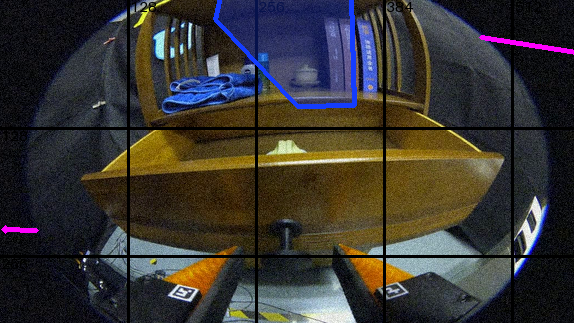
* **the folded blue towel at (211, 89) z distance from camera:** 29 centimeters.
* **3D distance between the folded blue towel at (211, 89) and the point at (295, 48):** 39 centimeters.
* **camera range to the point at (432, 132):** 23 centimeters.
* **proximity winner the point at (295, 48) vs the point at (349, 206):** The point at (349, 206).
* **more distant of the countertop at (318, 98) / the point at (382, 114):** The point at (382, 114).
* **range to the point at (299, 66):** 53 centimeters.
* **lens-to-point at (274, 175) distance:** 11 centimeters.
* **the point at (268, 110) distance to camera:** 40 centimeters.
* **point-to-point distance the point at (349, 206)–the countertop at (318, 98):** 21 centimeters.
